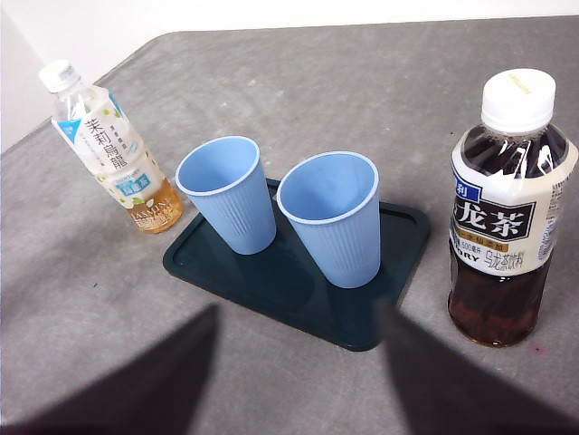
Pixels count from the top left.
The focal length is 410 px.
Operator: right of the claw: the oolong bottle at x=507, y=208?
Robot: yes
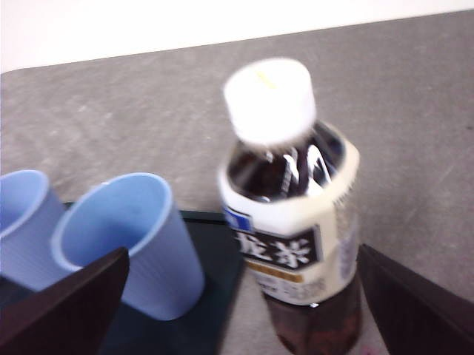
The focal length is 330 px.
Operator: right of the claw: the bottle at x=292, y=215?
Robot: yes
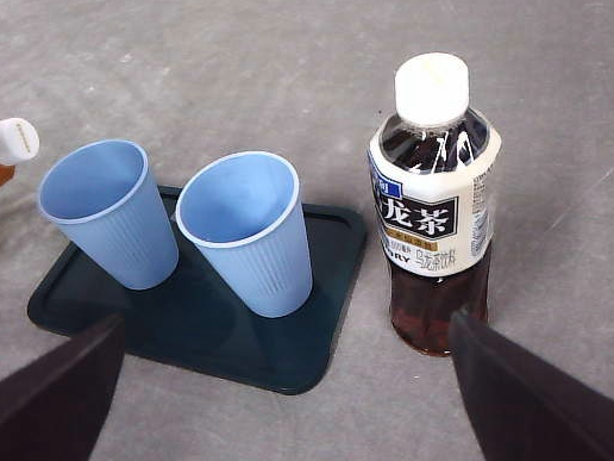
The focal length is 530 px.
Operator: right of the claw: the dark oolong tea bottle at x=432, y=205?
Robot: yes
